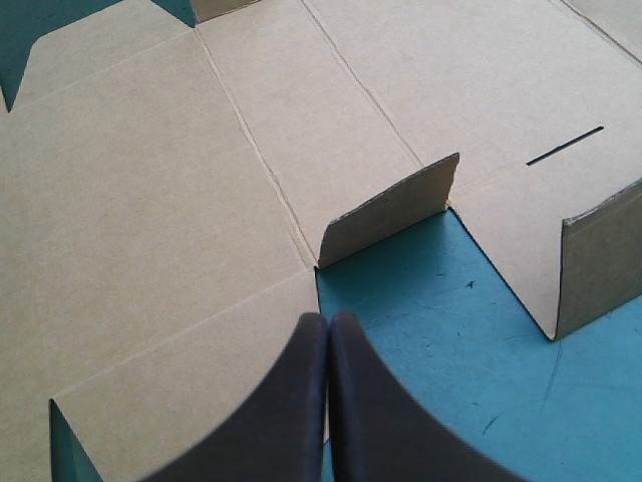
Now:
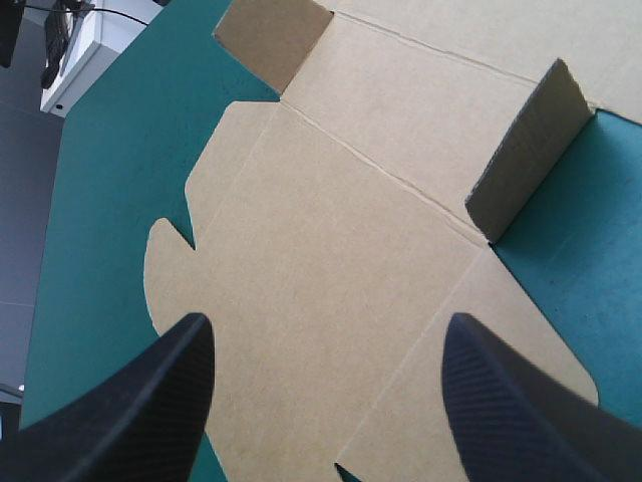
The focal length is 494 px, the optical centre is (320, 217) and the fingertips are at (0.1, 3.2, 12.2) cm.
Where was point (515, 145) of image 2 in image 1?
[389, 199]
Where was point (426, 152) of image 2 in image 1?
[305, 161]
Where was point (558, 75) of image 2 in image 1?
[449, 165]
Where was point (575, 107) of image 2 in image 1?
[439, 197]
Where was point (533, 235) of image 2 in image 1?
[351, 278]
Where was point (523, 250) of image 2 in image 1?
[336, 286]
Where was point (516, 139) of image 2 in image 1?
[393, 195]
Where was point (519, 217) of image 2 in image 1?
[349, 258]
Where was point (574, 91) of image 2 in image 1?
[448, 184]
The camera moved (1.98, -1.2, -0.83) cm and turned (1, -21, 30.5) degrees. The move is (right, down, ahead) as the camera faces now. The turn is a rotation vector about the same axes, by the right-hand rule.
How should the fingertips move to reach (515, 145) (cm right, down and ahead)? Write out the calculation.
In image 1: (389, 199)
Lens distortion: small
Without the rotation = (389, 199) rotated by (-1, 21, -30.5) degrees = (563, 118)
Disparity in x = 563 - 515 = 48 px
Pixels from centre = 563 - 320 = 243 px
Depth = (focal length * move right - pixels from centre * move ahead) / disparity = (494 * 1.98 - 243 * (-0.83)) / 48 = (978.12 - (-201.69)) / 48 = 1179.81 / 48 = 24.6 cm
Right of the camera = (x - centre x) * depth / focal length = (515 - 320) * 24.6 / 494 = 9.7 cm
Down from the camera = (y - centre y) * depth / focal length = (145 - 217) * 24.6 / 494 = -3.6 cm
Offset = (right, down, depth) - fingertips = (9.7, -3.6, 24.6) - (0.1, 3.2, 12.2) = (9.6, -6.8, 12.4) cm
Between the fingers? no
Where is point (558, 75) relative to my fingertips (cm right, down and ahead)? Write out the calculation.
In image 1: (449, 165)
Lens distortion: small
Without the rotation = (449, 165) rotated by (-1, 21, -30.5) degrees = (609, 45)
Disparity in x = 609 - 558 = 51 px
Pixels from centre = 609 - 320 = 289 px
Depth = (focal length * move right - pixels from centre * move ahead) / disparity = (494 * 1.98 - 289 * (-0.83)) / 51 = (978.12 - (-239.87)) / 51 = 1217.99 / 51 = 23.9 cm
Right of the camera = (x - centre x) * depth / focal length = (558 - 320) * 23.9 / 494 = 11.5 cm
Down from the camera = (y - centre y) * depth / focal length = (75 - 217) * 23.9 / 494 = -6.9 cm
Offset = (right, down, depth) - fingertips = (11.5, -6.9, 23.9) - (0.1, 3.2, 12.2) = (11.4, -10.1, 11.7) cm
Between the fingers? no
